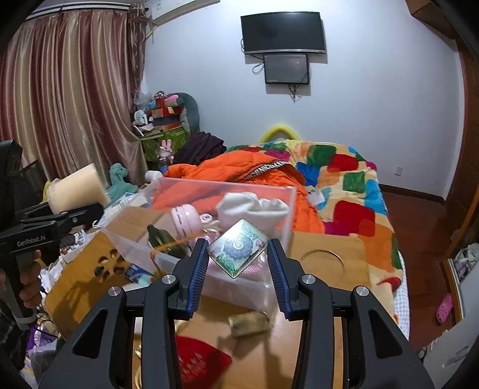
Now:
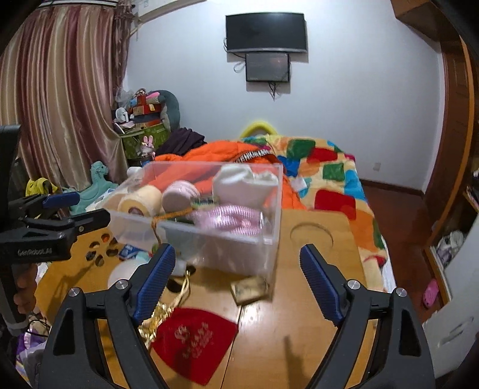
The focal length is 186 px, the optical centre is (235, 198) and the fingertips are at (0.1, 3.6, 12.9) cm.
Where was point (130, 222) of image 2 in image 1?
[132, 247]
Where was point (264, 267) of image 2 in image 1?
[265, 301]
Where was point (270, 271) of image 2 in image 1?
[271, 304]
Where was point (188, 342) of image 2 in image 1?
[181, 368]
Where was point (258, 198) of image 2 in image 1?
[265, 226]
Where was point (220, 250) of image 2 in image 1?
[221, 280]
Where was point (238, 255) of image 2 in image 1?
[239, 287]
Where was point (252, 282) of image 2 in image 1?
[250, 317]
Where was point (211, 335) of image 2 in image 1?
[204, 364]
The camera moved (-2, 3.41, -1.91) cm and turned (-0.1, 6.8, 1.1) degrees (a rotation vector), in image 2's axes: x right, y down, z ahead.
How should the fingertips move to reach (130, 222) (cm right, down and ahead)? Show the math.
In image 1: (132, 247)
Lens distortion: too large to triangulate
Depth ≈ 20.1 cm
Right of the camera ≈ -13.0 cm
Down from the camera ≈ 2.9 cm
Offset = (right, down, depth) − fingertips = (-13.0, 2.9, 20.1) − (0.1, 3.6, 12.9) = (-13.1, -0.7, 7.2) cm
Would the fingertips close on that exact spot? no
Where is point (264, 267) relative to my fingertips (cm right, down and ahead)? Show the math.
In image 1: (265, 301)
Lens distortion: too large to triangulate
Depth ≈ 18.7 cm
Right of the camera ≈ 3.0 cm
Down from the camera ≈ 7.3 cm
Offset = (right, down, depth) − fingertips = (3.0, 7.3, 18.7) − (0.1, 3.6, 12.9) = (2.9, 3.7, 5.8) cm
Would the fingertips close on that exact spot? no
